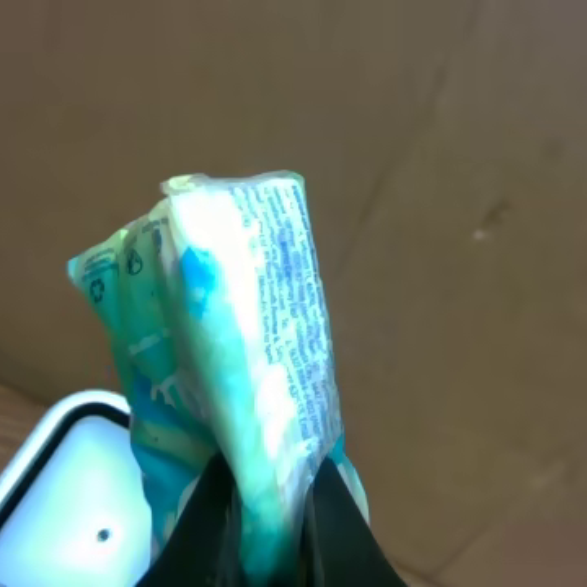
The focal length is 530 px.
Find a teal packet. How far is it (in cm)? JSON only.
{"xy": [201, 284], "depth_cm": 7.5}
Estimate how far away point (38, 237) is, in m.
0.28
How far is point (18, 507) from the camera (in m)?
0.21
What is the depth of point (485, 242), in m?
0.22
